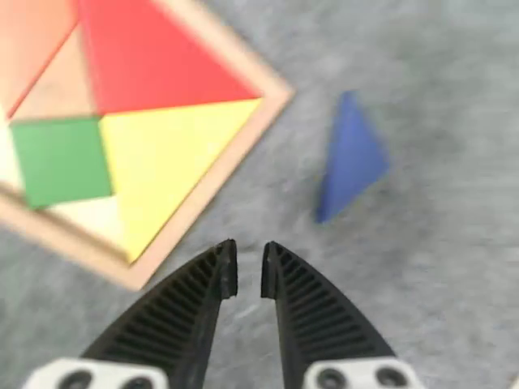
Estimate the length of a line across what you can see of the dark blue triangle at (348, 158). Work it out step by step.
Actual size ≈ 3.6 cm
Edges: (326, 155), (388, 166)
Size in the image = √((388 − 326)² + (166 − 155)²) = 63 px
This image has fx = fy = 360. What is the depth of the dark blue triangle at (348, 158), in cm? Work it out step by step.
Depth = focal length × actual size / size in the image = 360 × 3.6 / 63 = 20.6 cm
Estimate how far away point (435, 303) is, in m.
0.244
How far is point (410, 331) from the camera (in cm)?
24.6
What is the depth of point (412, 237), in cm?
22.3
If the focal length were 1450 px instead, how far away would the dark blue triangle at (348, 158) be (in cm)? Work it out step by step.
Depth = focal length × actual size / size in the image = 1450 × 3.6 / 63 = 82.9 cm
